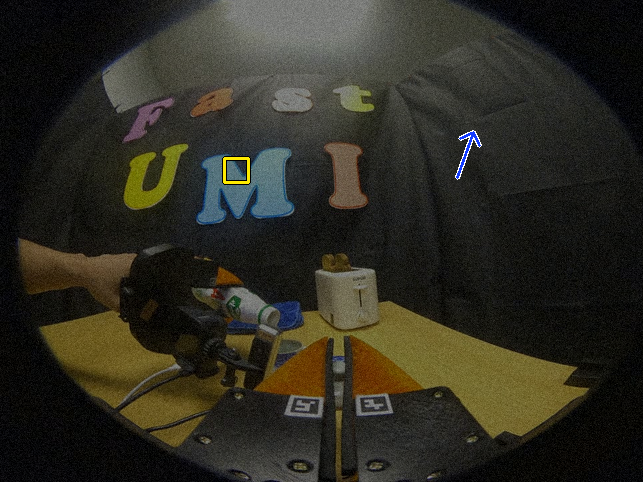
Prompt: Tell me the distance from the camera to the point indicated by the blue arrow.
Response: 50 centimetres.

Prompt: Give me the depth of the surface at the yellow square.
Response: 74 centimetres.

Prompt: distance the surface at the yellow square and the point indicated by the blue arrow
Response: 88 centimetres.

